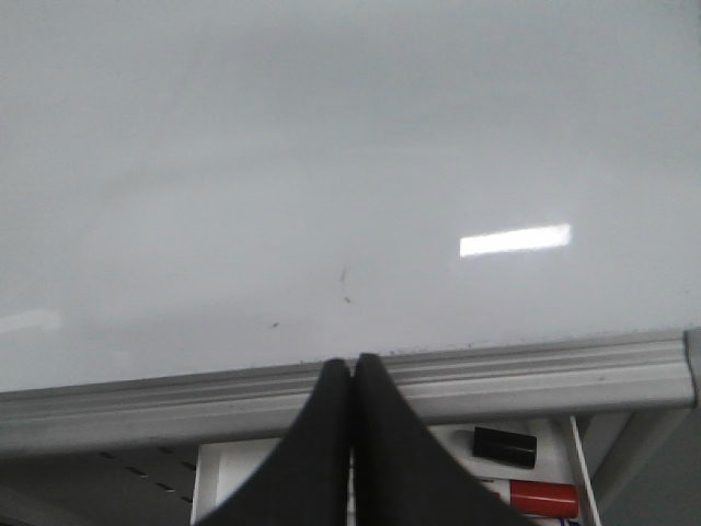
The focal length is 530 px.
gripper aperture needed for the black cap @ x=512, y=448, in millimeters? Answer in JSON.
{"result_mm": 15}
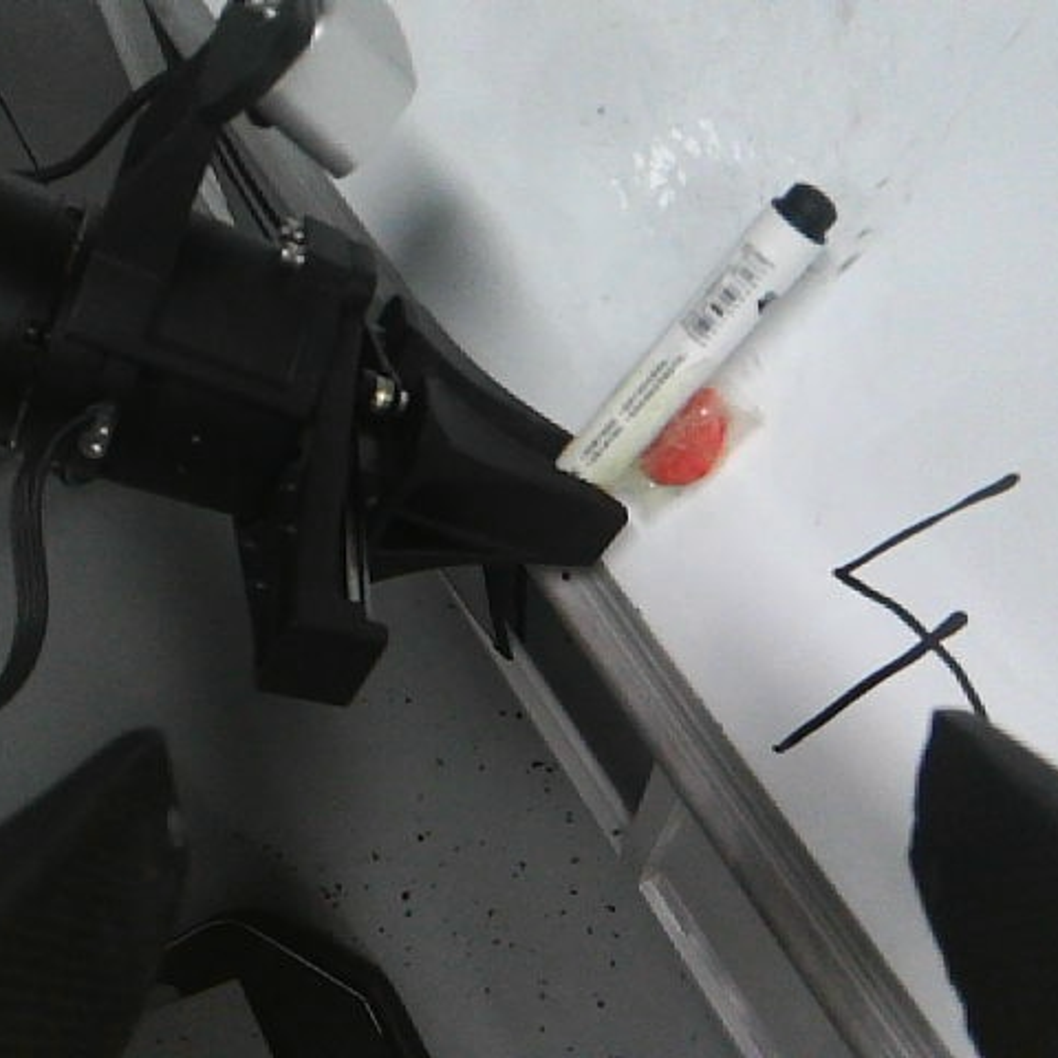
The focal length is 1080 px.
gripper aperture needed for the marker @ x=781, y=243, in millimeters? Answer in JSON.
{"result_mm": 15}
